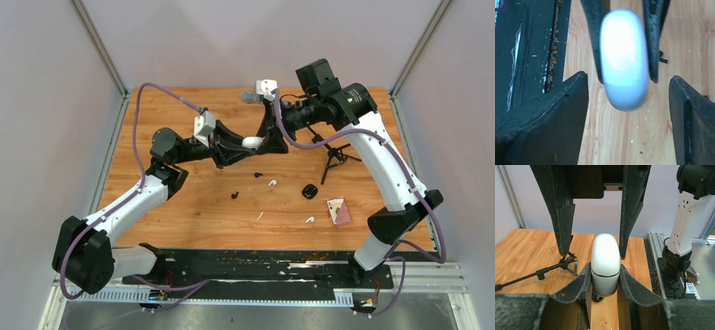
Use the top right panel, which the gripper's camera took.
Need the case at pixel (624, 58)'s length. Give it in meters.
0.052 meters.

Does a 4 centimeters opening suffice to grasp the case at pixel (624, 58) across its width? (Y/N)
Y

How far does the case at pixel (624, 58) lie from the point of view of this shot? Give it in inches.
Maybe 4.9 inches.

